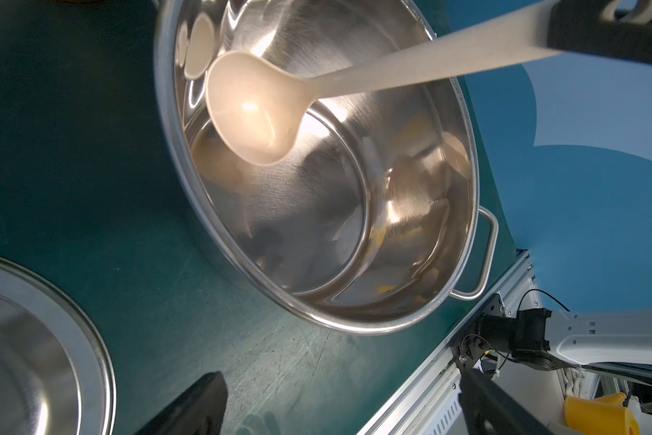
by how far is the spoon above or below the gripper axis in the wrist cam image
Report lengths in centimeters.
Looks like 8.7 cm up.

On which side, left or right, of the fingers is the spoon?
Left.

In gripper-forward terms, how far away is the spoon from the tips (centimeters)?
Close to 16.2 cm.

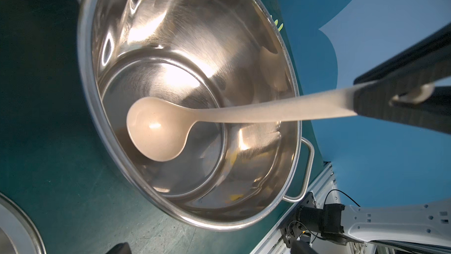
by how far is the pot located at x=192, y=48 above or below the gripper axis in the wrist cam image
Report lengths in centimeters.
Looks like 9.9 cm up.

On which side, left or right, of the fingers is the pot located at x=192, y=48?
Left.

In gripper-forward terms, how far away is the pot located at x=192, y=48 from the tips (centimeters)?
Close to 26.2 cm.

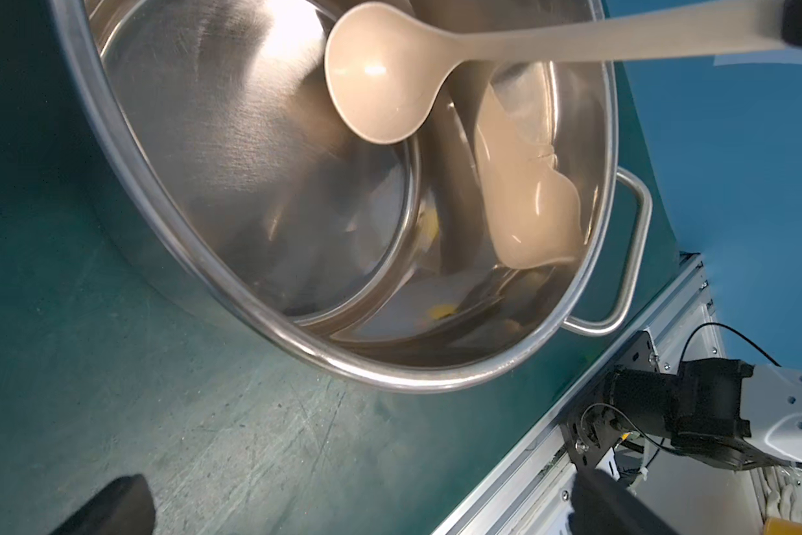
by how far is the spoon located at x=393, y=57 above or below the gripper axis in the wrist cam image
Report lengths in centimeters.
Looks like 4.8 cm up.

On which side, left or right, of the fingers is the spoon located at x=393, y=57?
Right.

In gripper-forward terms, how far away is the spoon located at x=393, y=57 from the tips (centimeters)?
Close to 24.2 cm.

